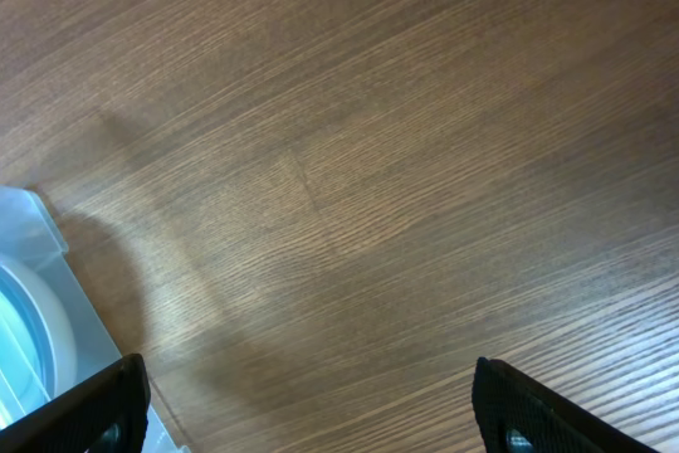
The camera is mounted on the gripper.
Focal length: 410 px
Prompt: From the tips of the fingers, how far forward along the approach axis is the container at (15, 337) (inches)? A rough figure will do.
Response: 6

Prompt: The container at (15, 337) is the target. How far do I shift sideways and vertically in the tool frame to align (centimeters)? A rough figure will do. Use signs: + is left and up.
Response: (22, -12)

